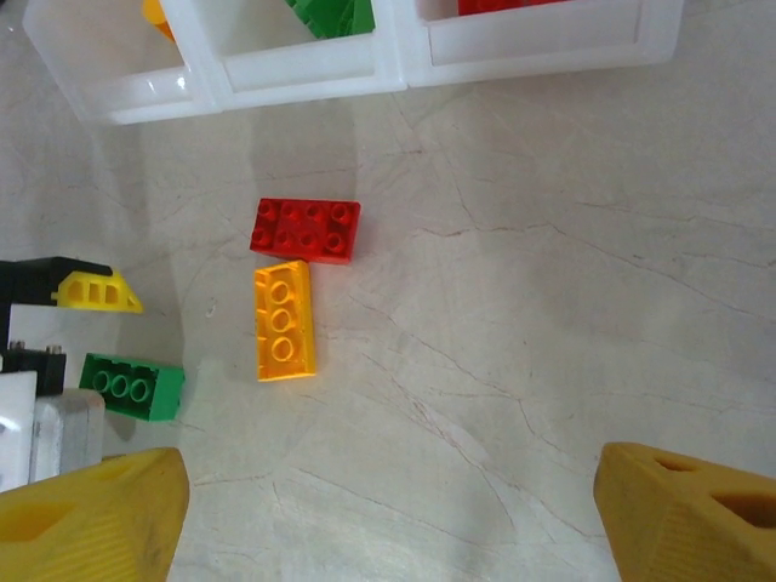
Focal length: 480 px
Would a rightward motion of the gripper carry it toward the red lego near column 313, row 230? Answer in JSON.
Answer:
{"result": false}
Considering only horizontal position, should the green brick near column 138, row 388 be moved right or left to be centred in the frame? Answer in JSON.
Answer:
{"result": "right"}
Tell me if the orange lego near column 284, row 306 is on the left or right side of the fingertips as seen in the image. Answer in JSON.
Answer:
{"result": "left"}
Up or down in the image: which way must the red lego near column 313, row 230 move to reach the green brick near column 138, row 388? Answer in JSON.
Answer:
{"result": "down"}
